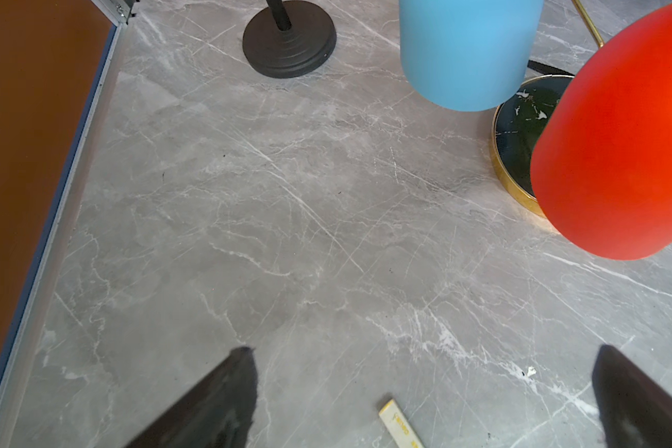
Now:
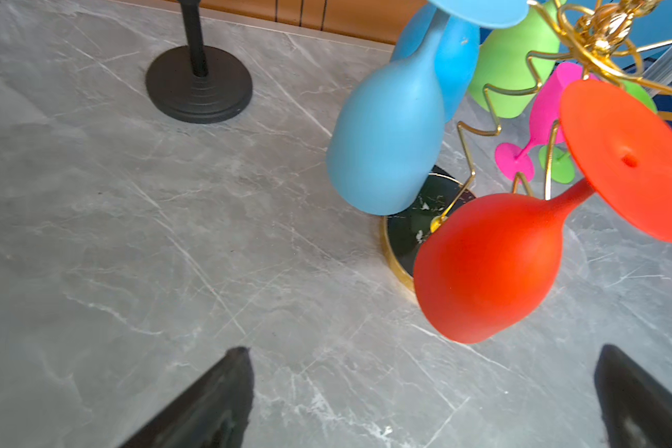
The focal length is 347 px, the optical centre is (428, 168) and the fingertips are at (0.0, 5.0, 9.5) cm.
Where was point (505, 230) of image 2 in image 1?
out of view
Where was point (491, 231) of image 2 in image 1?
[651, 66]
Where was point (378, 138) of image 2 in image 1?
out of view
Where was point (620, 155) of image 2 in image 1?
out of view
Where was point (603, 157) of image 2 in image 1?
out of view
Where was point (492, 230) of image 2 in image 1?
[653, 63]
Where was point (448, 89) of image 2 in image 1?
out of view
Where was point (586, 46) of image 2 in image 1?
out of view
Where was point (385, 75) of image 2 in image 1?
out of view
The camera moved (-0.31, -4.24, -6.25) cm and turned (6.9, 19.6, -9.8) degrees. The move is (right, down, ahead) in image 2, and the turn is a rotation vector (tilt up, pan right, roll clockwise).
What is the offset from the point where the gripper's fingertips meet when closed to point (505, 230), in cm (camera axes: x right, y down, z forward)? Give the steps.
In image 1: out of view, so can't triangulate
Depth by eye ≈ 19.3 cm
Right of the camera ≈ 4.3 cm
Down from the camera ≈ 3.2 cm
Offset = (right, down, depth) − fingertips = (4.3, 3.2, 19.3) − (0.0, 5.0, 9.5) = (4.3, -1.8, 9.8) cm
If I closed now, would that point be between the fingertips? no
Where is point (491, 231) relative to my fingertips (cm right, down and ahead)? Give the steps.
In image 1: (651, 66)
Lens distortion: small, but non-square pixels can throw off triangulation
Depth by eye ≈ 19.9 cm
Right of the camera ≈ 3.6 cm
Down from the camera ≈ 3.3 cm
Offset = (right, down, depth) − fingertips = (3.6, 3.3, 19.9) − (0.0, 5.0, 9.5) = (3.6, -1.7, 10.4) cm
If I closed now, would that point be between the fingertips? no
